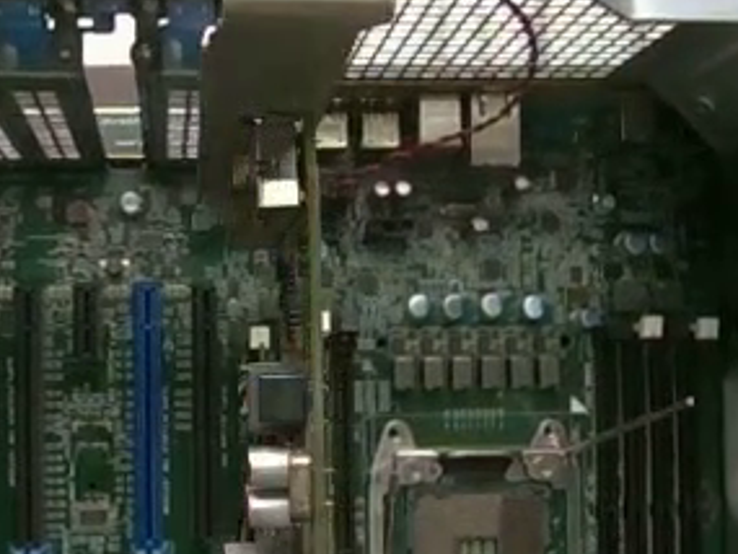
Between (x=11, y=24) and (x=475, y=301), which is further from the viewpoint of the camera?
(x=475, y=301)

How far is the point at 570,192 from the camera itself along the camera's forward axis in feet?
1.277

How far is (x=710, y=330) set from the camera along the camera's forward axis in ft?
1.219

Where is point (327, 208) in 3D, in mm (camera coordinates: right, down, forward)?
(-16, -24, 370)

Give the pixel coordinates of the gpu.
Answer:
(314, 379)

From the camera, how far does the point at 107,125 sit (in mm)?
302

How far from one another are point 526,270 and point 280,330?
9.4 centimetres

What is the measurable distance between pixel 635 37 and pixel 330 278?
0.127m

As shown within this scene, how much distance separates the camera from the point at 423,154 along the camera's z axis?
1.218 ft

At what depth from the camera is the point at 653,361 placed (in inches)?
15.10

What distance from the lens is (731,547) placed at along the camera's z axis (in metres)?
0.385

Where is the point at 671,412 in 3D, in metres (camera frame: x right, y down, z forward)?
(0.108, 0.050, 0.384)

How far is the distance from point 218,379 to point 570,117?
0.157 metres

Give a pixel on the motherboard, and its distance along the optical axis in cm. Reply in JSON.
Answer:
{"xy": [76, 459], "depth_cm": 34.5}

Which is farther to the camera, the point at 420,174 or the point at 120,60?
the point at 420,174

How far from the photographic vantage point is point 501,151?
0.354 meters

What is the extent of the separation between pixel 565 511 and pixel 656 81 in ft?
0.494

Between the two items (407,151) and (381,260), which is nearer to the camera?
(407,151)

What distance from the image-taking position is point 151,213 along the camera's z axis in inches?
14.14
